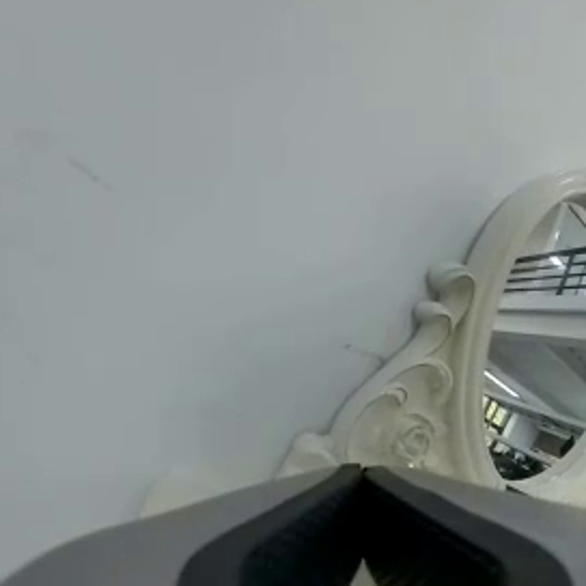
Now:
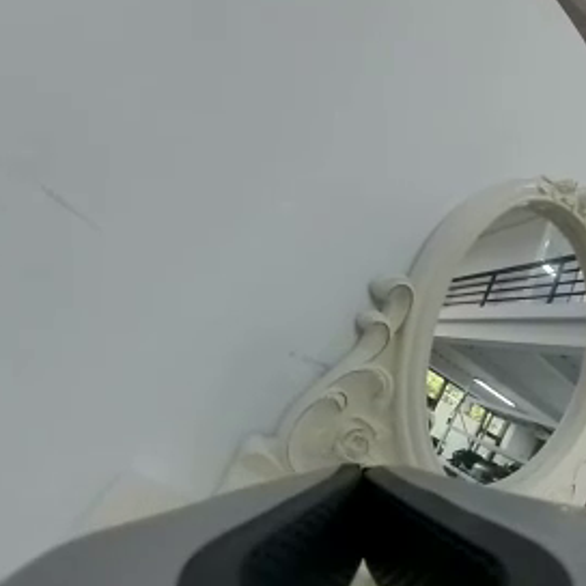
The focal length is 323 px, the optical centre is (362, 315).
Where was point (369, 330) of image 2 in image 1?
[428, 323]
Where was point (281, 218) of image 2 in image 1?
[337, 201]
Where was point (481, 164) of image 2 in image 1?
[530, 154]
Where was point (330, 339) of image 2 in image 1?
[384, 331]
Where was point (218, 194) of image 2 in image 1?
[270, 173]
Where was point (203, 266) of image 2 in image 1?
[254, 250]
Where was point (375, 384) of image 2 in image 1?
[436, 379]
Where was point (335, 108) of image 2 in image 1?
[389, 87]
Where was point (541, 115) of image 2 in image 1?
[582, 107]
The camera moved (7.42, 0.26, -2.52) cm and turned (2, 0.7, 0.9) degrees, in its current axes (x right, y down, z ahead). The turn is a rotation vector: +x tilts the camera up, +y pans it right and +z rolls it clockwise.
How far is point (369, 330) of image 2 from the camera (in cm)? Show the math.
Same point in image 1: (428, 323)
Lens distortion: small
With the camera's turn undone = (428, 323) rotated by (-2, -0.7, -0.9) degrees = (424, 333)
Shift in x = 424 - 369 = 55 px
Pixels from centre = 424 - 362 = 62 px
Depth = (focal length · move right - pixels from centre · move ahead) / shift = (323 · 7.42 - 62 · (-2.52)) / 55 = (2396.66 - (-156.24)) / 55 = 2552.9 / 55 = 46.4 cm
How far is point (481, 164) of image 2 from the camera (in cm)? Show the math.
Same point in image 1: (530, 154)
Lens distortion: too large to triangulate
Depth by eye ≈ 57.2 cm
